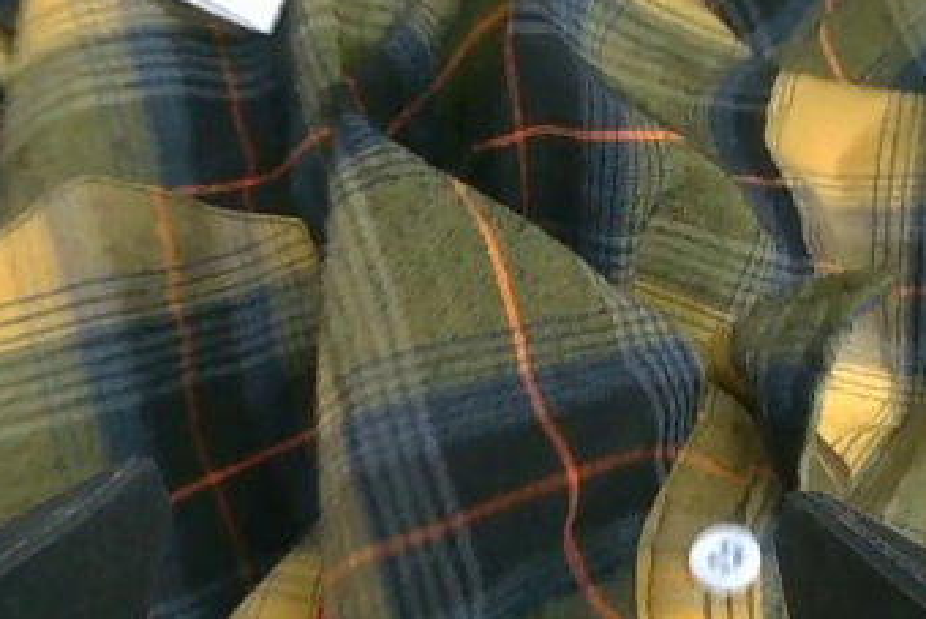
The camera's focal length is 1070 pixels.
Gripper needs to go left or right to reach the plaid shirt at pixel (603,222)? right
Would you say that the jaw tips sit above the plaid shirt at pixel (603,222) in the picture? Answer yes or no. No.
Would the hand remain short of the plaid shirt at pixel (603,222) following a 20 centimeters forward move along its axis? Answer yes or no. No.
